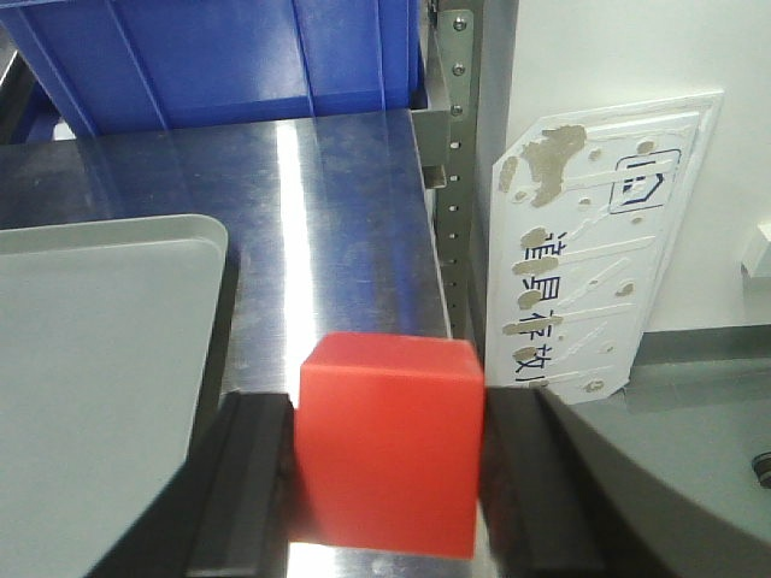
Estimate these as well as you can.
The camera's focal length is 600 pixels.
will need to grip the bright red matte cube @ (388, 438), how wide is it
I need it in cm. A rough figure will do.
I'd put it at 3 cm.
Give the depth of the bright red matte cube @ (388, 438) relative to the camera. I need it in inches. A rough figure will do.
Roughly 4 in from the viewpoint.
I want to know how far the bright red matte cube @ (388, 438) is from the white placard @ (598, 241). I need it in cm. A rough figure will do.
roughly 88 cm
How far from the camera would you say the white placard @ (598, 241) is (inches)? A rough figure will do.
About 36 in from the camera.
